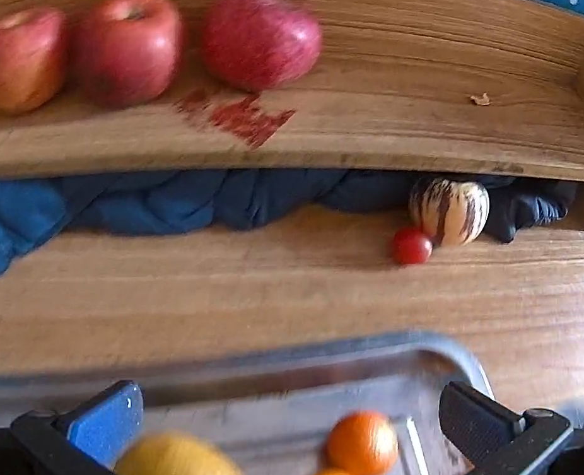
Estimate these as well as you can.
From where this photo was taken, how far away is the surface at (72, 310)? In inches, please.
9.6 in
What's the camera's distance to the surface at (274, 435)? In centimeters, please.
21.3 cm
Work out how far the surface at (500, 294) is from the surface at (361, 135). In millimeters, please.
134 mm
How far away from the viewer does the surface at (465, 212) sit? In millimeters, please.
266 mm
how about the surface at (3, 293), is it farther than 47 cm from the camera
No
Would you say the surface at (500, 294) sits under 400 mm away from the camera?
Yes
